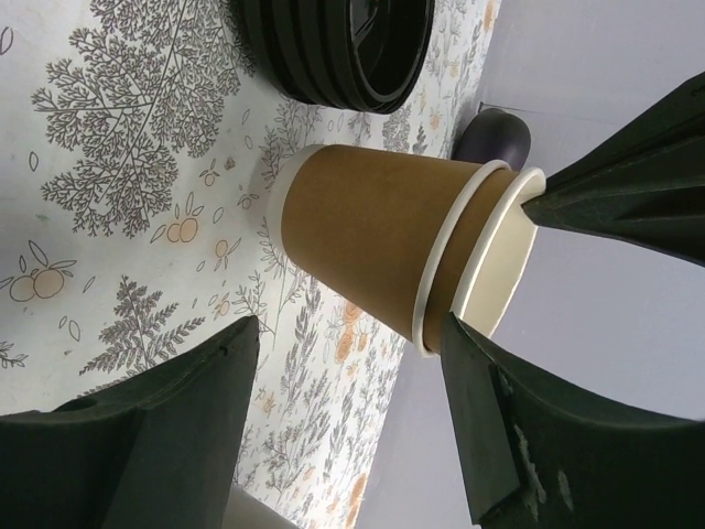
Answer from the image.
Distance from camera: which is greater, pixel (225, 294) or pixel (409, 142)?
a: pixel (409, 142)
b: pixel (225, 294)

a

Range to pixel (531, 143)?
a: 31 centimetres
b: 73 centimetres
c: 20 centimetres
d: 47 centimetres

d

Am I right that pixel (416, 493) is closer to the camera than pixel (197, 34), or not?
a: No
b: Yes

a

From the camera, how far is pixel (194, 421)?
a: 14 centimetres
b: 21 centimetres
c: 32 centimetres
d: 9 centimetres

d

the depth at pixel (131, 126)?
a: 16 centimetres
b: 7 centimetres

a

